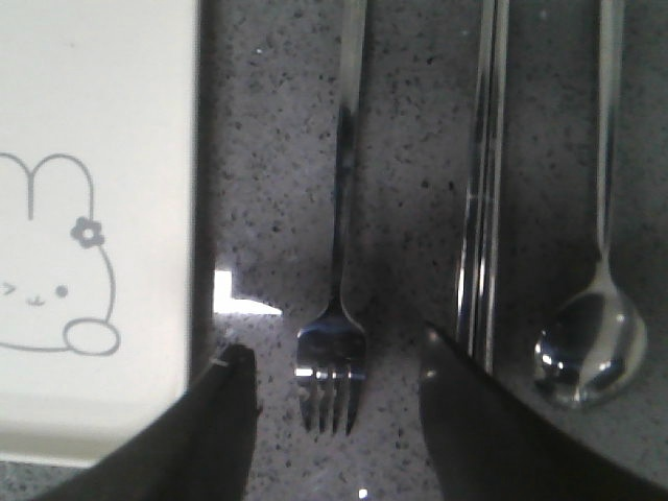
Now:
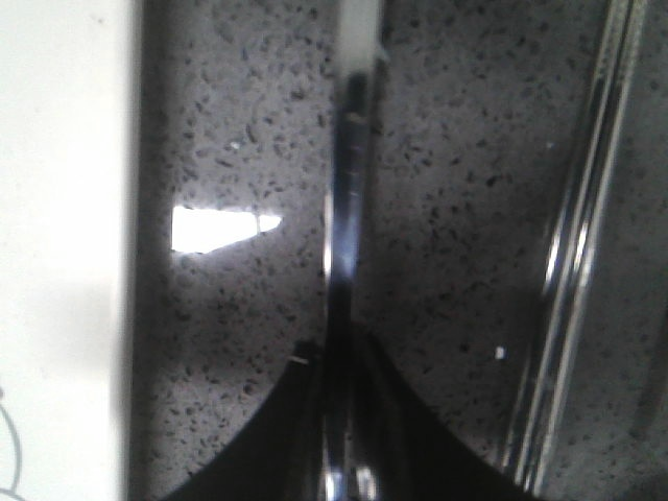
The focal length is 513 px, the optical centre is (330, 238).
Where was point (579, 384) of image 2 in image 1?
[511, 204]
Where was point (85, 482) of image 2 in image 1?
[161, 308]
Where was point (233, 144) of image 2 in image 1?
[257, 49]
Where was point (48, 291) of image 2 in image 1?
[138, 161]
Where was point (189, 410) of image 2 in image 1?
[235, 246]
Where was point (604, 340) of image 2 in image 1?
[524, 169]
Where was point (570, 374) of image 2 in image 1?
[503, 196]
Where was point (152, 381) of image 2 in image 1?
[209, 224]
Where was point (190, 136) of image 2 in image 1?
[230, 46]
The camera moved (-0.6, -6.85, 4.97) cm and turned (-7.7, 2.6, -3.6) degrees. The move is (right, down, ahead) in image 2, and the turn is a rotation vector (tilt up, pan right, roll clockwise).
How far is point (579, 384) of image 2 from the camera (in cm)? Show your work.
In image 1: (511, 204)
Lens distortion: small
Corrected for the turn = (511, 204) rotated by (7.7, -2.6, 3.6) degrees = (492, 146)
Parallax in y = 146 - 384 = -238 px
Pixels from centre = 146 - 238 = -92 px
Depth = (focal length × move down - pixels from centre × move ahead) / parallax = (513 × (-6.85) - (-92) × 4.97) / (-238) = (-3514.05 - (-457.24)) / (-238) = -3056.81 / (-238) = 12.8 cm
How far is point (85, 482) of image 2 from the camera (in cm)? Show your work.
In image 1: (161, 308)
Lens distortion: small
Corrected for the turn = (161, 308) rotated by (7.7, -2.6, 3.6) degrees = (134, 228)
Parallax in y = 228 - 482 = -254 px
Pixels from centre = 228 - 238 = -10 px
Depth = (focal length × move down - pixels from centre × move ahead) / parallax = (513 × (-6.85) - (-10) × 4.97) / (-254) = (-3514.05 - (-49.7)) / (-254) = -3464.35 / (-254) = 13.6 cm
